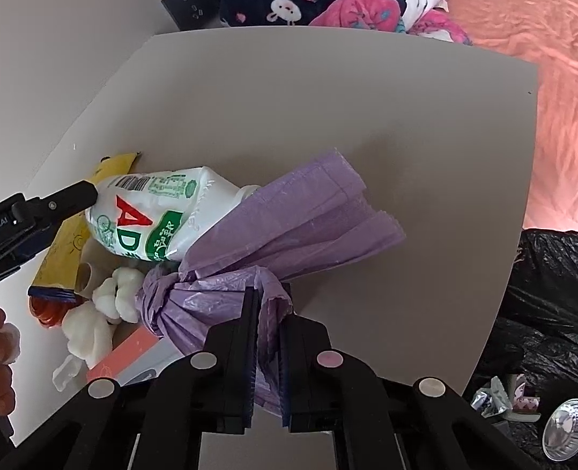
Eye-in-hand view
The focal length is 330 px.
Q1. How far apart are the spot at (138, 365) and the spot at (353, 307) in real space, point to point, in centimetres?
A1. 11.7 centimetres

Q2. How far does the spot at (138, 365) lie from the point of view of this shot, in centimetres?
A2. 15.4 centimetres

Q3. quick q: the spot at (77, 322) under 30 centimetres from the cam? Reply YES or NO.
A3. YES

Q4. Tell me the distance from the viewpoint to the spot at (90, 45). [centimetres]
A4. 33.0 centimetres

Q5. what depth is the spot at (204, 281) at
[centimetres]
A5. 13.1 centimetres

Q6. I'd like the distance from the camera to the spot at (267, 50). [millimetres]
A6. 276 millimetres

